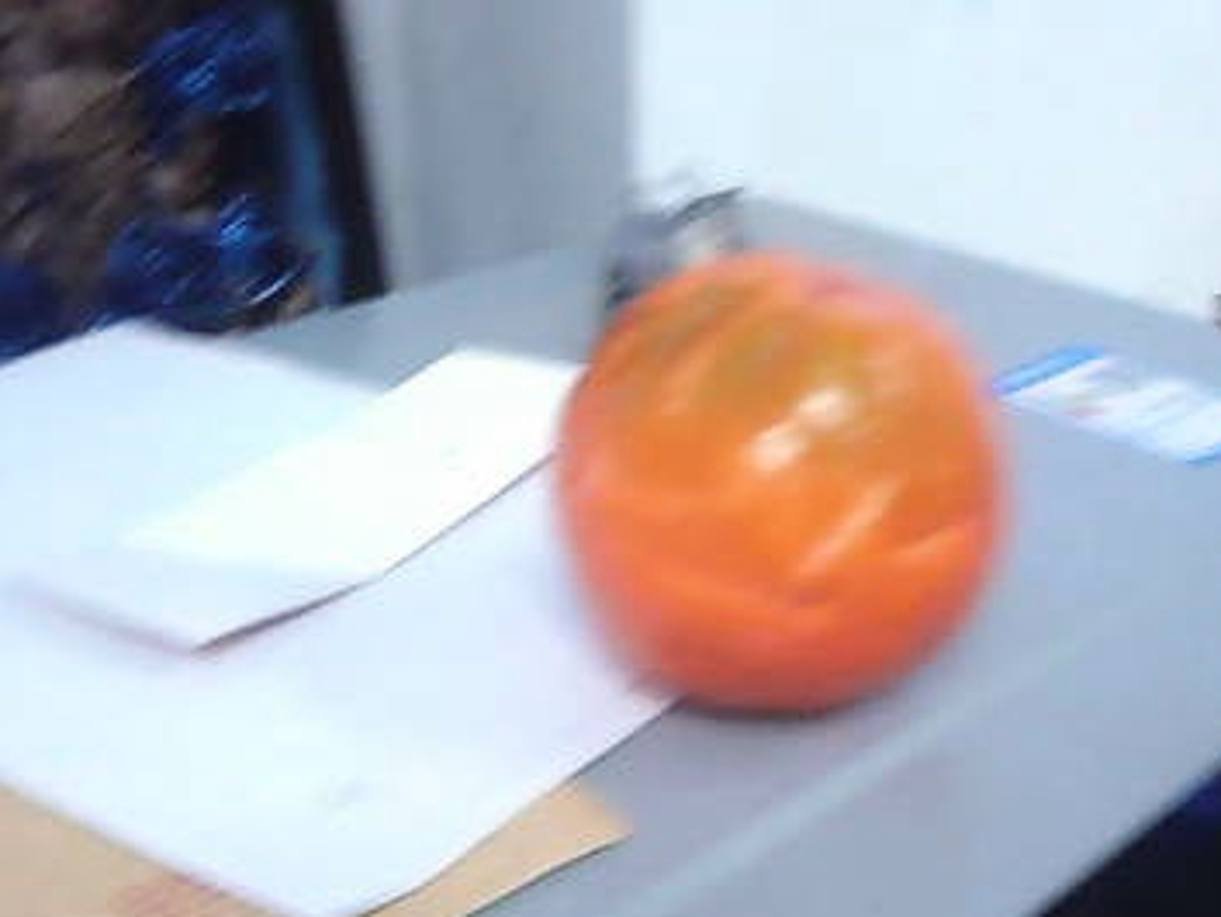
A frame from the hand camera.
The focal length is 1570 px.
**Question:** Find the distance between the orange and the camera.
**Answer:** 230 millimeters.

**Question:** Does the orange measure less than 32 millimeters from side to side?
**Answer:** No.

